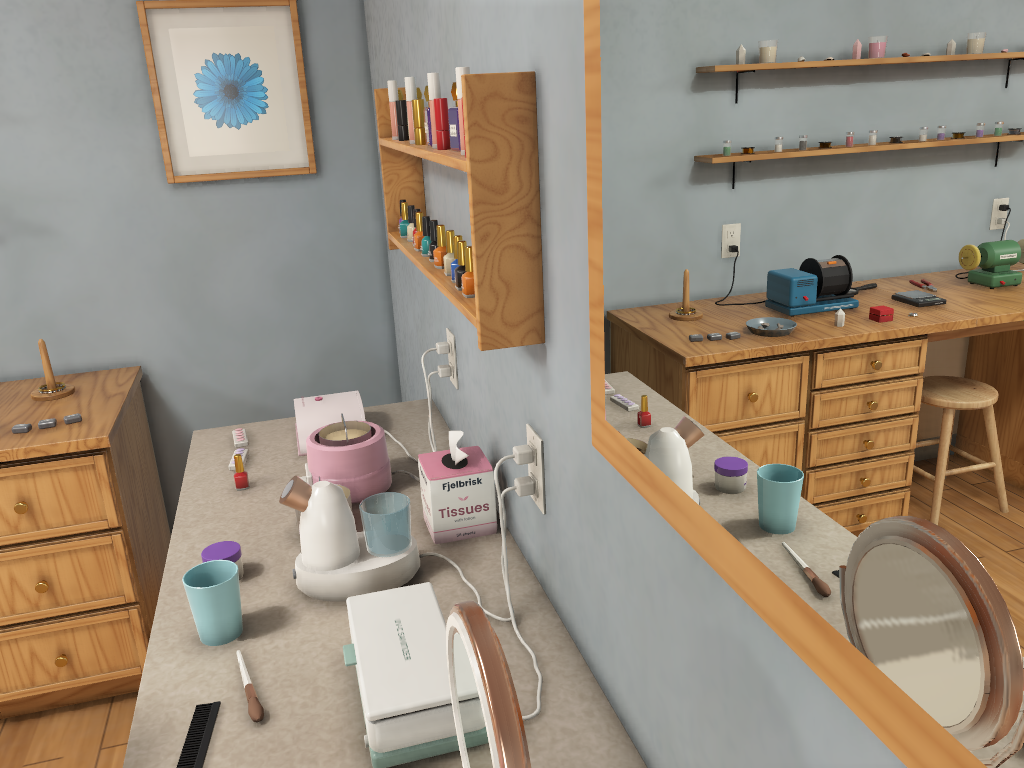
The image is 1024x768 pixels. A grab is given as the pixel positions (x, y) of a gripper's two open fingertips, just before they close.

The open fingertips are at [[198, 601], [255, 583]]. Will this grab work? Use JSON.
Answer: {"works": false, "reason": "slips"}

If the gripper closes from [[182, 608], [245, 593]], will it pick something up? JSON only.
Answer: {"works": true}

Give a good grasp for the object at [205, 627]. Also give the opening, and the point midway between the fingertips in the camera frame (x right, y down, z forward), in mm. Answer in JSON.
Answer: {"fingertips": [[186, 610], [246, 592]], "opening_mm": 82, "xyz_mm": [-416, 306, 1195]}

